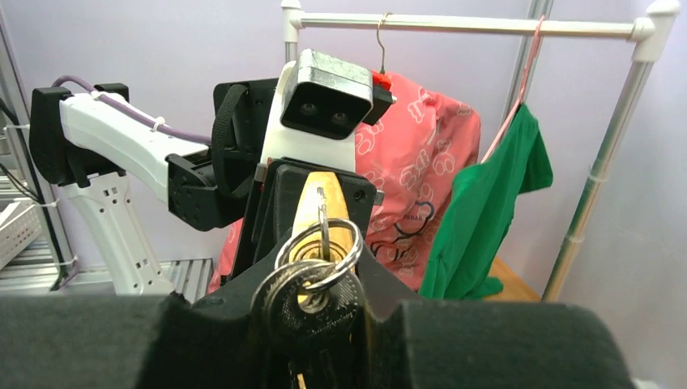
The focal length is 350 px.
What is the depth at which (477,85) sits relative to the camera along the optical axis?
2.608 ft

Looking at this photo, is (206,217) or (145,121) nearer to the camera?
(206,217)

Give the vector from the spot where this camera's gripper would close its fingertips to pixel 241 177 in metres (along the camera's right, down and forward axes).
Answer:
(-0.075, -0.032, 0.136)

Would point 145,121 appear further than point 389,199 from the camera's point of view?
No

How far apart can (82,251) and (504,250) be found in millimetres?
1007

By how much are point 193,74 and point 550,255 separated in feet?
2.745

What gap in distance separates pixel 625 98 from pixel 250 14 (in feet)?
1.983

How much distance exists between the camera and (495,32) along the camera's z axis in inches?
18.00

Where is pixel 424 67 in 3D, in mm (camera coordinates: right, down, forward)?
(183, -269, 749)

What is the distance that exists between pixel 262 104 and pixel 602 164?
1.526ft

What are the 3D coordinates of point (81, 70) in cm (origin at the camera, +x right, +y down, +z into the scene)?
(-46.9, -22.2, 62.5)

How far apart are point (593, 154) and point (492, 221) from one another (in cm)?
30.3

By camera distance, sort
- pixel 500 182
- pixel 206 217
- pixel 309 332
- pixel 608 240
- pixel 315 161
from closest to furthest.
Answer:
pixel 309 332 → pixel 315 161 → pixel 206 217 → pixel 500 182 → pixel 608 240

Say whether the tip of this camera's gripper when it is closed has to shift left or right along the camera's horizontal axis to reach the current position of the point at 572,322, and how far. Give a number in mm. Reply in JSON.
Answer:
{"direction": "right", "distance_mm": 28}

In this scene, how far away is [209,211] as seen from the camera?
0.284 meters

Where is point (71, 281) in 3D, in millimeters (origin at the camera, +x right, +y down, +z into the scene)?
(-572, 190, 735)

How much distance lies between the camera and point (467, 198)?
398mm

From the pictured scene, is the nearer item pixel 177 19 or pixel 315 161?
pixel 315 161

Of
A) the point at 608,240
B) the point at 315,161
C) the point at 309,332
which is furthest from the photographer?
the point at 608,240

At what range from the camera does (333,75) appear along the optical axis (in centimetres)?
16.9

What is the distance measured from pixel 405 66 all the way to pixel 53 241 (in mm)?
824

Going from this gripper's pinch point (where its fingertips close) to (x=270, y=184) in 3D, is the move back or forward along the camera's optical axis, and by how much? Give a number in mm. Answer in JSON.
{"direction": "forward", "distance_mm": 32}

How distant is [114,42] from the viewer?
0.621 m

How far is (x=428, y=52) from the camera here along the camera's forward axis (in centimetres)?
73.6

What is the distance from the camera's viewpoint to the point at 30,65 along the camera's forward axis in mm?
609

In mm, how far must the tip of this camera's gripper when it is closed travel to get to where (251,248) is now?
67

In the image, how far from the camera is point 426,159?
572 millimetres
